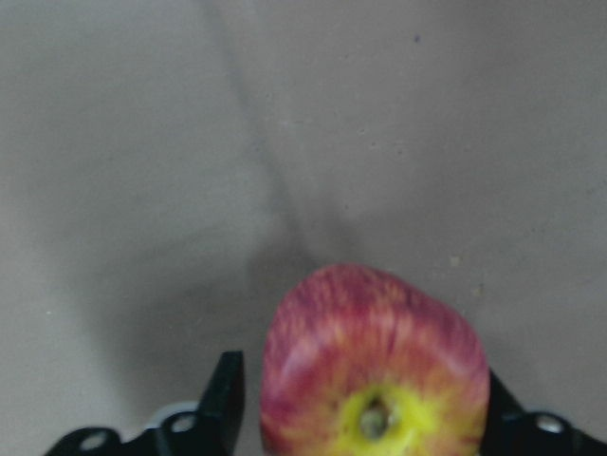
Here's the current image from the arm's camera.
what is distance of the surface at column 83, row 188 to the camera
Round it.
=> About 16 centimetres from the camera.
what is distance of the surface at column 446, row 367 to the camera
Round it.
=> About 10 centimetres from the camera.
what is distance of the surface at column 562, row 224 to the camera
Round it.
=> About 15 centimetres from the camera.
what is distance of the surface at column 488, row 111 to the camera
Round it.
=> About 15 centimetres from the camera.
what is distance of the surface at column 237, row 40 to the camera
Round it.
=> About 15 centimetres from the camera.
